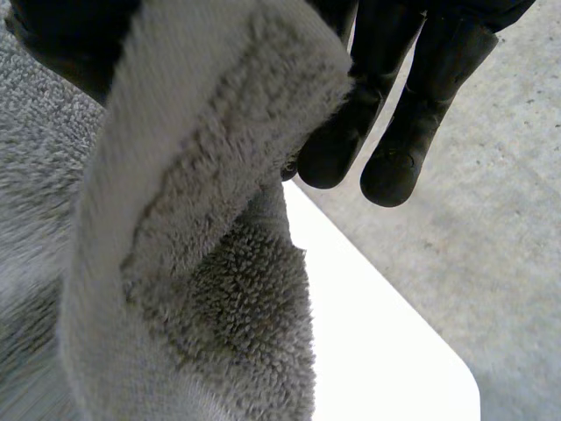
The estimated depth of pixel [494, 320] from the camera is 59.4 centimetres.
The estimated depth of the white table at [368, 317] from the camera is 56.9 centimetres.
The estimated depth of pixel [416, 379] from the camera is 50.9 centimetres.
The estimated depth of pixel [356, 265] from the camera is 65.1 centimetres.
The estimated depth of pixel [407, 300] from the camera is 66.2 centimetres.
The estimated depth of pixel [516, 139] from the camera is 52.2 centimetres.
